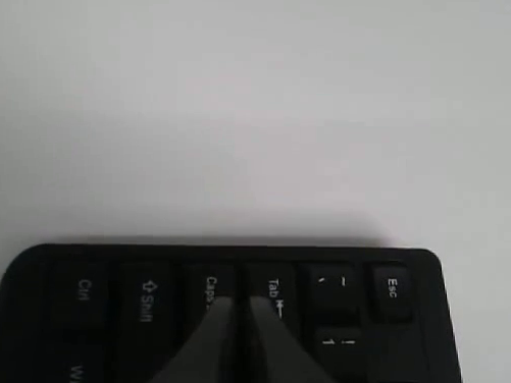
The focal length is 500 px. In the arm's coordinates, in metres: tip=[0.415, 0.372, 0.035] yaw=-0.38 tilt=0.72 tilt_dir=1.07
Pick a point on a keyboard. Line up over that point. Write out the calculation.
Keyboard: pixel (90, 321)
Where the gripper would land: (221, 371)
Error right in the image ≈ -0.039 m
Error up in the image ≈ 0.011 m
Image right, in the arm's axes = (cos(yaw), sin(yaw)) = (cos(-0.38), sin(-0.38)) = (0.929, -0.371)
Image up, in the arm's axes = (-sin(yaw), cos(yaw)) = (0.371, 0.929)
Move = error right · image right + error up · image up = -0.039 · (0.929, -0.371) + 0.011 · (0.371, 0.929) = (-0.032, 0.025) m
New position = tip + move = (0.415, 0.372) + (-0.032, 0.025) = (0.383, 0.397) m
Distance to move = √((-0.032)² + 0.025²) = 0.041 m
Lined up before moving (within 0.02 m)? 0.041 ≥ 0.02, so no
